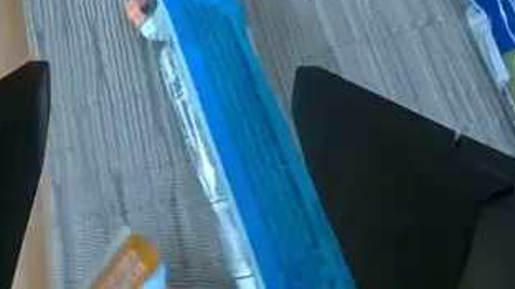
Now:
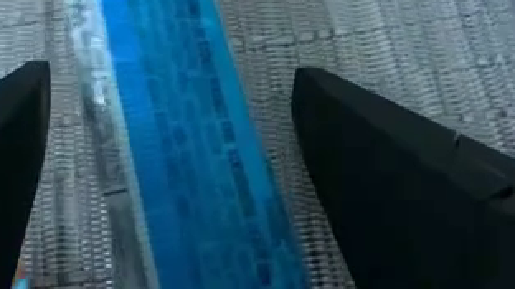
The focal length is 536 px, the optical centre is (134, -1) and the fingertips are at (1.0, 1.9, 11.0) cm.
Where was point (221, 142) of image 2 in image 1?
[279, 165]
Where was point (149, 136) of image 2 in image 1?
[235, 165]
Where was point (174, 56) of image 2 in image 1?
[244, 113]
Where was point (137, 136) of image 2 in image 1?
[228, 166]
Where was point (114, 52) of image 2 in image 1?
[206, 113]
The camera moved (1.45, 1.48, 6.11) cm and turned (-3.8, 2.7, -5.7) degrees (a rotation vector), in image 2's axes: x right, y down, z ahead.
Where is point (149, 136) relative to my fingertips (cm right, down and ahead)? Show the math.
Match in image 1: (235, 165)
Lens distortion: small
Corrected for the turn = (235, 165) rotated by (3.8, -2.7, 5.7) degrees = (193, 133)
Parallax in x = 193 - 149 = 44 px
Pixels from centre = 193 - 134 = 59 px
Depth = (focal length × move right - pixels from centre × move ahead) / parallax = (536 × 1.45 - 59 × 6.11) / 44 = (777.2 - 360.49) / 44 = 416.71 / 44 = 9.5 cm
Right of the camera = (x - centre x) × depth / focal length = (149 - 134) × 9.5 / 536 = 0.3 cm
Down from the camera = (y - centre y) × depth / focal length = (136 - (-1)) × 9.5 / 536 = 2.4 cm
From the fingertips = (right, down, depth) - fingertips = (0.3, 2.4, 9.5) - (1.0, 1.9, 11.0) = (-0.7, 0.5, -1.5) cm
Is that point where the fingertips would close? yes
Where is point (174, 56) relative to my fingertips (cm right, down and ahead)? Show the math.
Match in image 1: (244, 113)
Lens distortion: small
Corrected for the turn = (244, 113) rotated by (3.8, -2.7, 5.7) degrees = (207, 84)
Parallax in x = 207 - 174 = 33 px
Pixels from centre = 207 - 134 = 73 px
Depth = (focal length × move right - pixels from centre × move ahead) / parallax = (536 × 1.45 - 73 × 6.11) / 33 = (777.2 - 446.03) / 33 = 331.17 / 33 = 10.0 cm
Right of the camera = (x - centre x) × depth / focal length = (174 - 134) × 10.0 / 536 = 0.7 cm
Down from the camera = (y - centre y) × depth / focal length = (56 - (-1)) × 10.0 / 536 = 1.1 cm
From the fingertips = (right, down, depth) - fingertips = (0.7, 1.1, 10.0) - (1.0, 1.9, 11.0) = (-0.3, -0.8, -1.0) cm
Is that point where the fingertips would close? maybe
